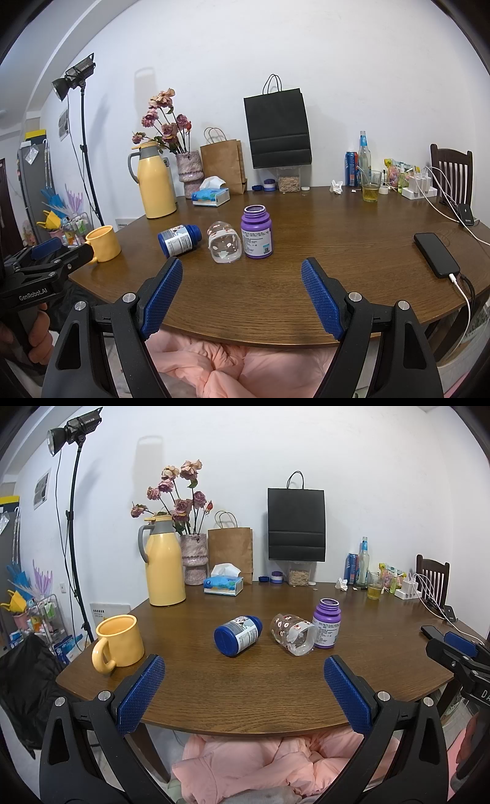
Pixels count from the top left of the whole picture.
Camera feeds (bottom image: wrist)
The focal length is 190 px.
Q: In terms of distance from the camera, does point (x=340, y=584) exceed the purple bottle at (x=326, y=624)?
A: yes
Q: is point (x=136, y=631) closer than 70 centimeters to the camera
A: yes
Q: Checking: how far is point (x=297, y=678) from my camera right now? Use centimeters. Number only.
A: 29.9
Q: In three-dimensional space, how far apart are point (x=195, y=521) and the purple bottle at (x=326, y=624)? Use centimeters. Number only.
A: 66.4
